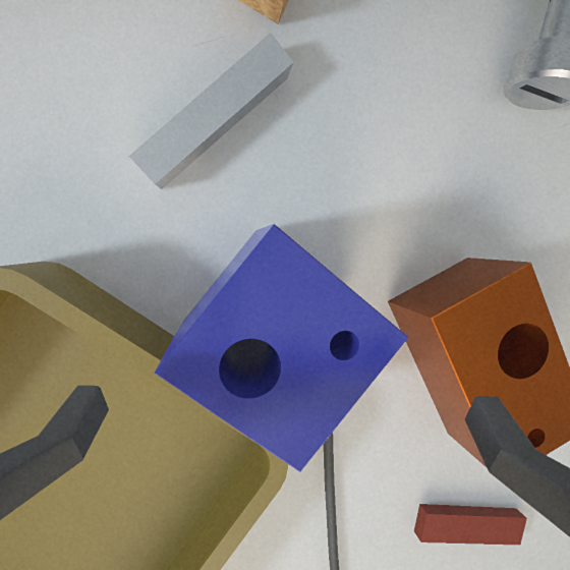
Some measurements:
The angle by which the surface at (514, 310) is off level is 0 degrees.
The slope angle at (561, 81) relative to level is 89 degrees.
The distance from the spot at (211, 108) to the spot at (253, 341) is 4.4 inches.
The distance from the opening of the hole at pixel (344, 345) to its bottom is 0.6 inches.
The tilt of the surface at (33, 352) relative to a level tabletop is 0 degrees.
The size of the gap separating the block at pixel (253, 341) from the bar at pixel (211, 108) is 1.8 inches.
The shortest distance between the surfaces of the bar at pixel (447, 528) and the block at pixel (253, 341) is 4.8 inches.
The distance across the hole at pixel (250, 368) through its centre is 0.8 inches.
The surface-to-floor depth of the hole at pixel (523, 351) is 0.8 inches.
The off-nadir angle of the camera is 11 degrees.
